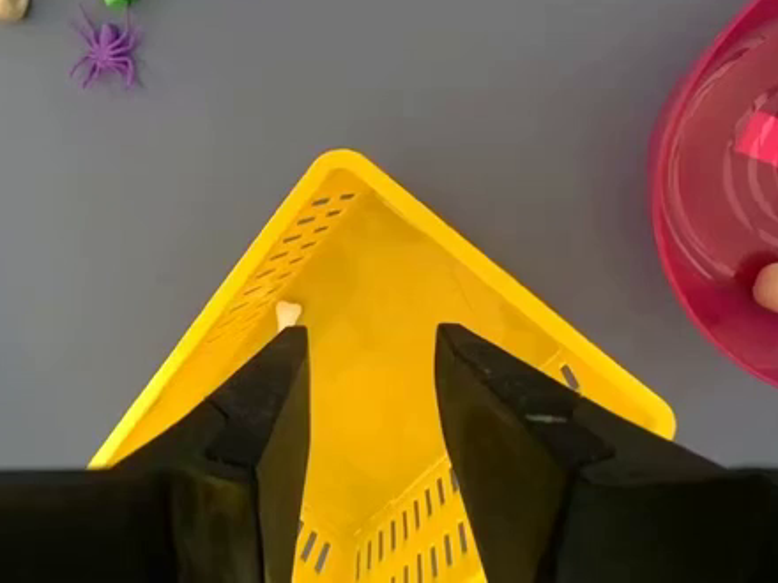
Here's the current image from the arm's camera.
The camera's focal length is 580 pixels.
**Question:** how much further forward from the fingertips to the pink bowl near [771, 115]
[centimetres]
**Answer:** About 7.3 cm

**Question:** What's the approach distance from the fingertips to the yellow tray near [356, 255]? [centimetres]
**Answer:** About 9.8 cm

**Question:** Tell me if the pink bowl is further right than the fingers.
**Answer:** Yes

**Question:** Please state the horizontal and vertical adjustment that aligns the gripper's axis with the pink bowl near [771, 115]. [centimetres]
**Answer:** 12.0 cm to the right; 3.7 cm up

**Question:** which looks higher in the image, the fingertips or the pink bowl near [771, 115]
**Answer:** The pink bowl near [771, 115]

